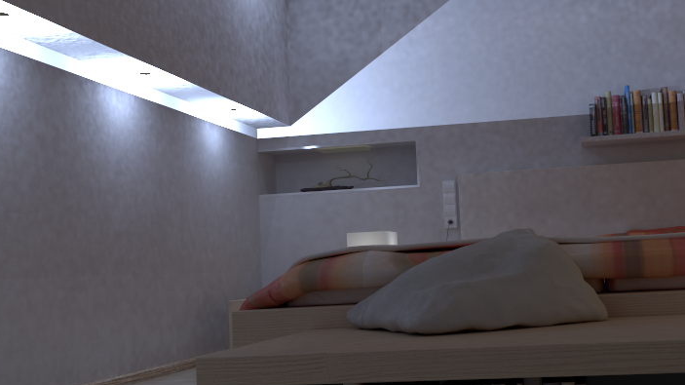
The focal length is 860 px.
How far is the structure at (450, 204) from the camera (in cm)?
523.0
